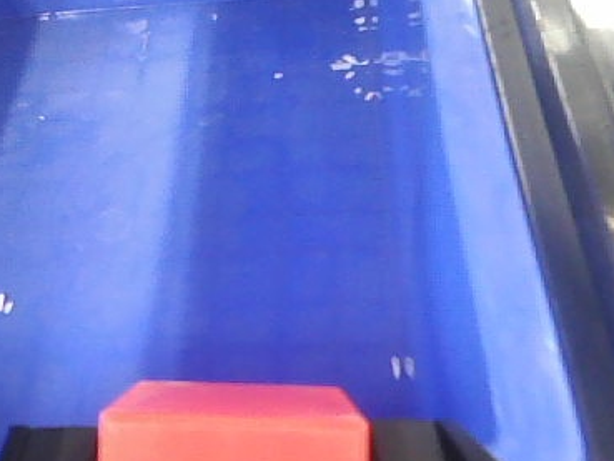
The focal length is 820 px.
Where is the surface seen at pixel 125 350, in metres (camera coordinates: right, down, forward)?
(-0.091, 0.060, 0.405)

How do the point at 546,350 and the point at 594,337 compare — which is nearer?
the point at 546,350

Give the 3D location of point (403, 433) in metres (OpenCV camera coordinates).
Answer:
(0.013, 0.027, 0.109)

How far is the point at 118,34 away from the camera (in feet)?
1.917

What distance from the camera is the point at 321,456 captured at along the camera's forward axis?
3.88 inches

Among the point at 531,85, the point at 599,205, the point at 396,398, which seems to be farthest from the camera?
the point at 531,85

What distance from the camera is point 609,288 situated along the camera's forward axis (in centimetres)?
40.4

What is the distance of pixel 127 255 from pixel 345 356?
0.136m

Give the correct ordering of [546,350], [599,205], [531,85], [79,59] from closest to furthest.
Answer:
[546,350], [599,205], [531,85], [79,59]

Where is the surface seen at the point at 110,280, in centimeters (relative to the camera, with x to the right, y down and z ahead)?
(-10.6, 2.7, 43.7)

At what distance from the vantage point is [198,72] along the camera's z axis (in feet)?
1.810

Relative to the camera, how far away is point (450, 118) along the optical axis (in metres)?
0.259

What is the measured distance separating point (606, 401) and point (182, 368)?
19.4 centimetres

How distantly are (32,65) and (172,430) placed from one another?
1.703 feet

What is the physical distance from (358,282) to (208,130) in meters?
0.151

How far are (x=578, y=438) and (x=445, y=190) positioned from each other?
0.304ft

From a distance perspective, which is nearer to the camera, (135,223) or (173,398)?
(173,398)

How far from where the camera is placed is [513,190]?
237mm

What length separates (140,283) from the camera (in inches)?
17.09

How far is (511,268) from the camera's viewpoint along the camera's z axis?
219 mm

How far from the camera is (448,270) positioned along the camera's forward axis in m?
0.263

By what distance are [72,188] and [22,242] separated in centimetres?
4.7

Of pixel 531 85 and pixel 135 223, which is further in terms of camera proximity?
pixel 531 85
